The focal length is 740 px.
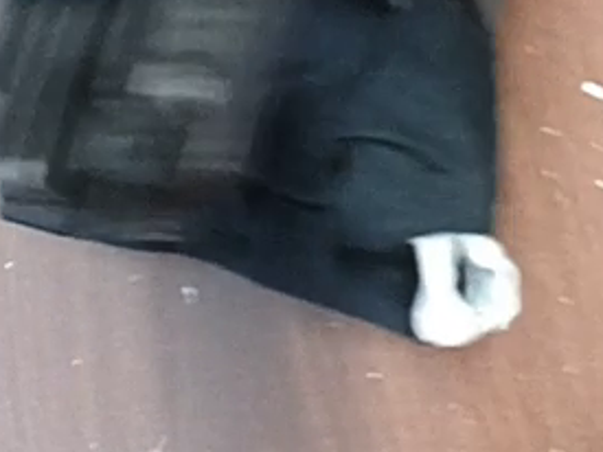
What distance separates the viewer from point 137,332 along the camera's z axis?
0.23m

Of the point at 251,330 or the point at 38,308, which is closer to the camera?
the point at 251,330

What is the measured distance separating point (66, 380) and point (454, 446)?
0.14 m

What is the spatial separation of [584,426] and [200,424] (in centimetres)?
11.1

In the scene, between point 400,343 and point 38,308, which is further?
point 38,308

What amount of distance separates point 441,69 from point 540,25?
0.04 m

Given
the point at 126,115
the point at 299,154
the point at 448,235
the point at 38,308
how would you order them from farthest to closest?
the point at 38,308
the point at 299,154
the point at 448,235
the point at 126,115

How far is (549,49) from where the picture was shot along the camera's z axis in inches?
6.91

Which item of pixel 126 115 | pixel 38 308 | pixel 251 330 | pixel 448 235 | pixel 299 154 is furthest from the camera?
pixel 38 308

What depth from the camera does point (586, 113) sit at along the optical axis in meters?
0.17

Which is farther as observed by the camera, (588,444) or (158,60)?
(588,444)

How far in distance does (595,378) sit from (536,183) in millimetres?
50

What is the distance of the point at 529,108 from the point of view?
0.579 feet

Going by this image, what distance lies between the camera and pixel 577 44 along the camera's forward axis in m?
0.17

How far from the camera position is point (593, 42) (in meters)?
0.17

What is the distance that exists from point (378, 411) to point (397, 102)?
8.1 centimetres

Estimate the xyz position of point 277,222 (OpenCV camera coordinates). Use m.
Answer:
(-0.006, -0.001, 0.184)

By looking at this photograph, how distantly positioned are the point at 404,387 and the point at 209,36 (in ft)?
0.42

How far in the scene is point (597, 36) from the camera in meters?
0.17

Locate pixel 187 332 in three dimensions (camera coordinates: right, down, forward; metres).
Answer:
(-0.035, 0.032, 0.223)

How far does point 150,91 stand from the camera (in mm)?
76

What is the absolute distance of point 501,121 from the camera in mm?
180

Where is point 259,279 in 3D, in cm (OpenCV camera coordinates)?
(-1.1, 1.4, 19.4)
